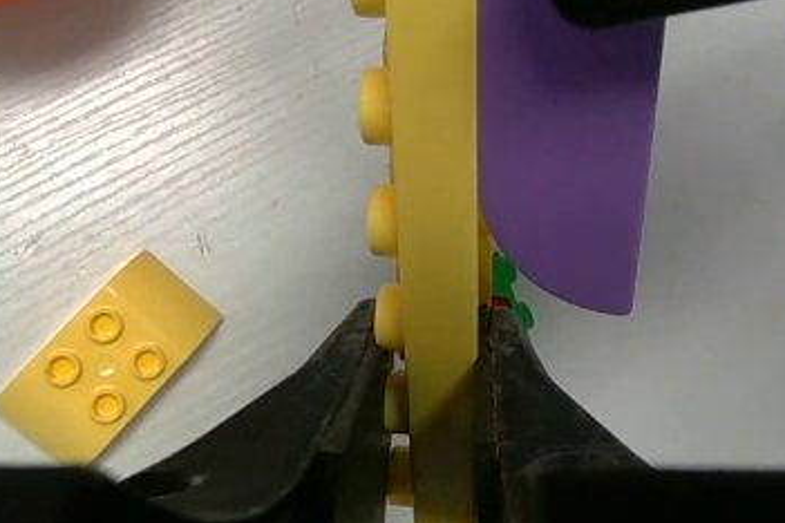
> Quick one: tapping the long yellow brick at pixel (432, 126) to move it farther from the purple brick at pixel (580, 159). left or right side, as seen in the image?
Right
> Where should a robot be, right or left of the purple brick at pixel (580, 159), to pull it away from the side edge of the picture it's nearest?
Left
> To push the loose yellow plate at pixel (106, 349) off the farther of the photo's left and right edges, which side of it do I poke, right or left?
Left
